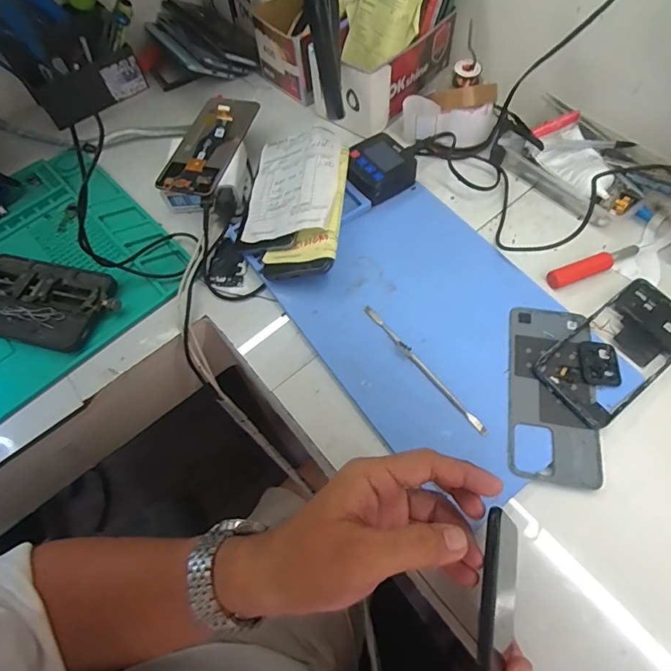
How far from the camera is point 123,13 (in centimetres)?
56.3

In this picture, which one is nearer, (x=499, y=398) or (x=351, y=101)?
(x=499, y=398)

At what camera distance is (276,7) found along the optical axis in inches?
22.92

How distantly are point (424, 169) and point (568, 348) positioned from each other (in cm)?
26.7

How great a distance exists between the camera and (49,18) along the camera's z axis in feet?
1.790

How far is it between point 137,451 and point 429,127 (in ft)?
3.397

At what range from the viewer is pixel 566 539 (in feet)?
1.156

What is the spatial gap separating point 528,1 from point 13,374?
0.678 m

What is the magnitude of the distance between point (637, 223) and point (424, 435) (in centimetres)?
34.3

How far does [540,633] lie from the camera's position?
324 mm

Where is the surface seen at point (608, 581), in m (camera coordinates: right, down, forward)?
(0.203, 0.182, 0.339)

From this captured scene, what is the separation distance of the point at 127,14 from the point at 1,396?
49.1 centimetres

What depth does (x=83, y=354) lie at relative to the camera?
452 millimetres

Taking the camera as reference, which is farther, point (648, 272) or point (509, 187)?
point (509, 187)

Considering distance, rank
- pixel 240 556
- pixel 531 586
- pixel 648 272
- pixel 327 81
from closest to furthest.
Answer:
1. pixel 240 556
2. pixel 531 586
3. pixel 327 81
4. pixel 648 272

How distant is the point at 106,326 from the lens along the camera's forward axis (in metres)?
0.467

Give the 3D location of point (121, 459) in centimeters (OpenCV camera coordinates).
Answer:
(-53.2, 30.6, 115.7)

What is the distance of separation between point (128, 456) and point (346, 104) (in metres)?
1.004

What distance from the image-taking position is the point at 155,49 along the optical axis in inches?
24.85

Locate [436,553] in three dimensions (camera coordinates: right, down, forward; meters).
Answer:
(0.056, 0.121, 0.256)

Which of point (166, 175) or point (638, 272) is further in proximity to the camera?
point (166, 175)

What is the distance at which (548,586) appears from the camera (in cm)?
33.7

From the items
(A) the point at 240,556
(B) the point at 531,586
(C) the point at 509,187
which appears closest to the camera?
(A) the point at 240,556
